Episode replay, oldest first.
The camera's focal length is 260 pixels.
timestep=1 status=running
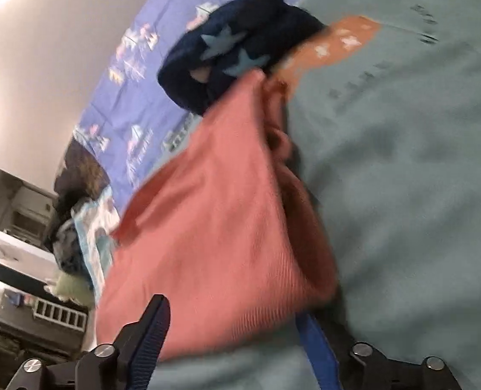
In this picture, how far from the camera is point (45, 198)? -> 304cm
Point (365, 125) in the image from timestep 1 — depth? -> 12cm
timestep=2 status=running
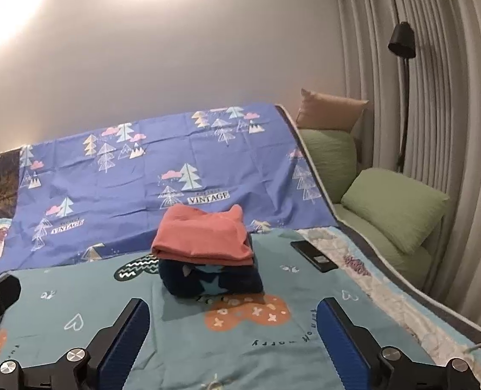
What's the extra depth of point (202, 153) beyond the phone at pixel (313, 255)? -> 47cm
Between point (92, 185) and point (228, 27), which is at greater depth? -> point (228, 27)
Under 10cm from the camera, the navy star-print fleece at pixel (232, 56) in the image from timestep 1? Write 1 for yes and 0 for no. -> 0
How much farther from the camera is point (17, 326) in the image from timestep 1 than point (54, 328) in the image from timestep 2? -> 205cm
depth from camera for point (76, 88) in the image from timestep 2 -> 114cm
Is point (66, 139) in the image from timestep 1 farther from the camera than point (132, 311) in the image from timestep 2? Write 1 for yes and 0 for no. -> 1
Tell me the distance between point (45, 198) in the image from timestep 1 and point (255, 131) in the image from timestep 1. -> 402cm
